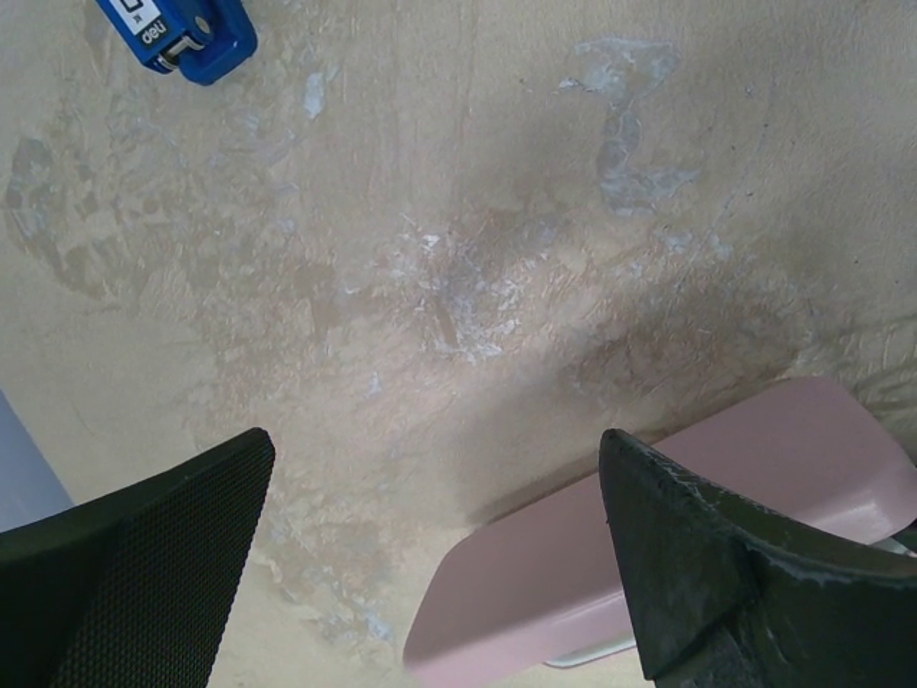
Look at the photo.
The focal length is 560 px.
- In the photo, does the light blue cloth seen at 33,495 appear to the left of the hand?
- Yes
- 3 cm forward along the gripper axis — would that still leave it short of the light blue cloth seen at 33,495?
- Yes
